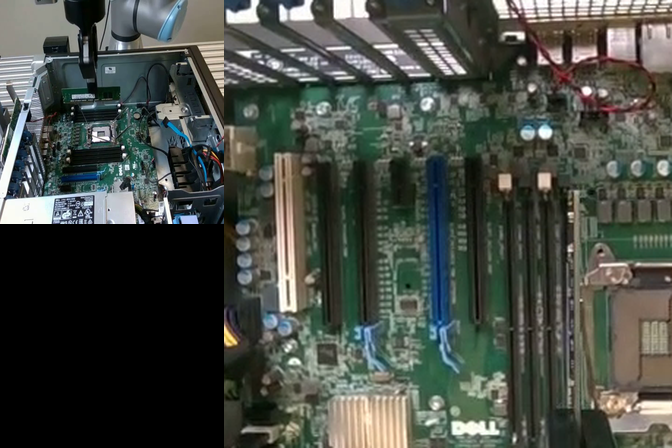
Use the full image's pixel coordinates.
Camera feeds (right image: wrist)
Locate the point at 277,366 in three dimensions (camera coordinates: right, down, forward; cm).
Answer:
(-9.4, 8.0, 34.0)

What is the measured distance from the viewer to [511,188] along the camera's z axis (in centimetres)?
30.7

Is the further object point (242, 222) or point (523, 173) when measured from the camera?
point (242, 222)

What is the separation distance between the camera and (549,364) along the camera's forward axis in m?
0.31

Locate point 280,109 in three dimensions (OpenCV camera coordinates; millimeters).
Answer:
(-91, -64, 333)

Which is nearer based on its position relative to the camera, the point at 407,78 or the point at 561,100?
the point at 561,100

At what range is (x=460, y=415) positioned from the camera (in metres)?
0.32

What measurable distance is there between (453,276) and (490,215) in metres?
0.04

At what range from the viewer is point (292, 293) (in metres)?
0.32

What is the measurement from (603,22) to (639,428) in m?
0.21

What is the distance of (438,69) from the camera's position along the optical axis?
0.29m

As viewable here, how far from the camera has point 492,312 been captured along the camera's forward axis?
317 mm

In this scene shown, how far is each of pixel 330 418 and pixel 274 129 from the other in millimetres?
161

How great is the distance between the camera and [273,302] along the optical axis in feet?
1.11

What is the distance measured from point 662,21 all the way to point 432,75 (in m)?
0.12

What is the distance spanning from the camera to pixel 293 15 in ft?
0.71

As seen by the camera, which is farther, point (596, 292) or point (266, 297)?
point (266, 297)
